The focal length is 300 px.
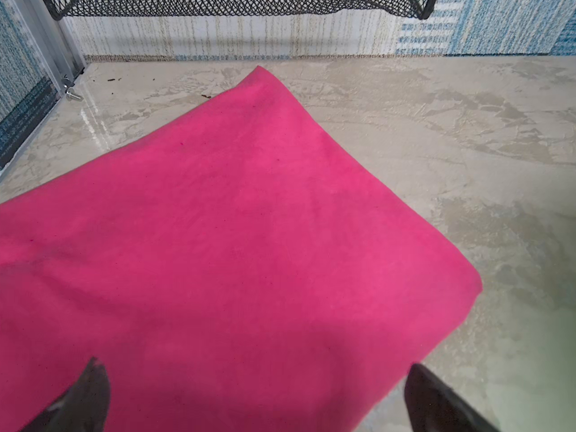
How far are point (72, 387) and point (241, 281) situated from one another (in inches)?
3.11

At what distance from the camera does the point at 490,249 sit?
8.66 inches

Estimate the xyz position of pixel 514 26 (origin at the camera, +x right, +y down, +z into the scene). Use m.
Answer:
(0.278, -0.220, 0.396)

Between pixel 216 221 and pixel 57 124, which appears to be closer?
pixel 216 221

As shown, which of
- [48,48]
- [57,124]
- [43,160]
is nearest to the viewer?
[43,160]

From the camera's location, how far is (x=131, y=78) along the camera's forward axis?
0.336 metres

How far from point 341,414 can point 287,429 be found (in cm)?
2.3

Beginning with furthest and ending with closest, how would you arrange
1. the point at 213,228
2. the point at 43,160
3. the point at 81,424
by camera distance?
the point at 43,160 → the point at 213,228 → the point at 81,424

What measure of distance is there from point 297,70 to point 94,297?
12.52 inches

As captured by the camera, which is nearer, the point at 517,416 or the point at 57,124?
the point at 517,416

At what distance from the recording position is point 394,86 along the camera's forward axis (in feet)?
1.124

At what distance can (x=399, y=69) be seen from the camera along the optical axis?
36.7cm

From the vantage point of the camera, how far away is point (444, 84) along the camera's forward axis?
0.348 m

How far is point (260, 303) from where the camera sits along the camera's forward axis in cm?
14.0

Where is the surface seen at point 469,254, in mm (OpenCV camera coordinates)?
(120, 24, 216)

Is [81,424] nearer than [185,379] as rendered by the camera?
Yes

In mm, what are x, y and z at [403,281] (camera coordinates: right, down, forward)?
(59, 31, 164)

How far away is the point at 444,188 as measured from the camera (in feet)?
0.828

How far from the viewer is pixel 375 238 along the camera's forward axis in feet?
0.582

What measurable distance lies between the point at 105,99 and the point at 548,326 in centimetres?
40.9

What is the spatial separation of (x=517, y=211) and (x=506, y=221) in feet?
0.049

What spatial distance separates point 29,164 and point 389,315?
306 millimetres

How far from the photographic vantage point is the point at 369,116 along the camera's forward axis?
0.308 m
